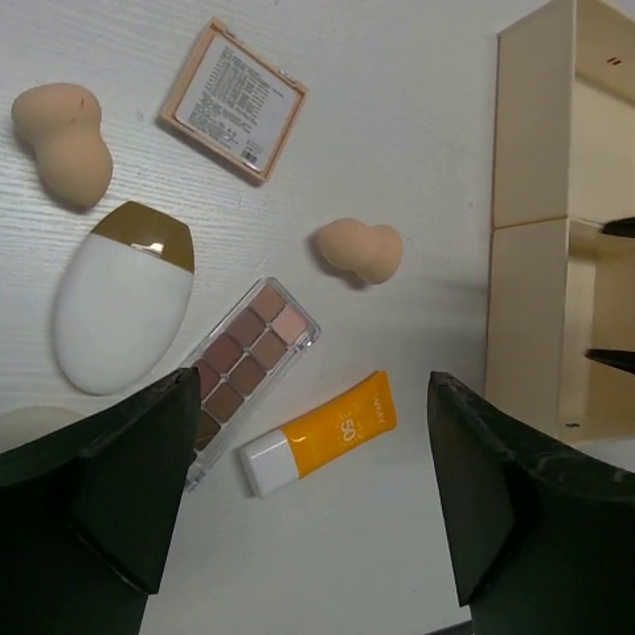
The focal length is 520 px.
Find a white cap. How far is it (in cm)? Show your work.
Location: (270, 463)
Endpoints: (257, 439), (280, 485)
Size in the image = √((280 − 257)² + (485 − 439)²) = 51 px
Physical size ≈ 3.1 cm
Depth = focal length × physical size ÷ size in the image = 520 × 3.1 ÷ 51 = 31.6 cm
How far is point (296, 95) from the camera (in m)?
0.325
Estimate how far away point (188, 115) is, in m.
0.288
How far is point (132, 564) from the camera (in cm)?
10.1
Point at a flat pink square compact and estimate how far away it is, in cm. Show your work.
Location: (232, 101)
Endpoints: (184, 65), (287, 134)
Size in the image = √((287 − 184)² + (134 − 65)²) = 124 px
Physical size ≈ 7.0 cm
Depth = focal length × physical size ÷ size in the image = 520 × 7.0 ÷ 124 = 29.4 cm
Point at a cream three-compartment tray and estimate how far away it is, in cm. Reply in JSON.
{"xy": [525, 132], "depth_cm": 40.1}
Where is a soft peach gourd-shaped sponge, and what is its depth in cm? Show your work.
Location: (360, 250)
Endpoints: (311, 242), (401, 260)
Size in the image = √((401 − 311)² + (260 − 242)²) = 92 px
Physical size ≈ 6.0 cm
Depth = focal length × physical size ÷ size in the image = 520 × 6.0 ÷ 92 = 33.9 cm
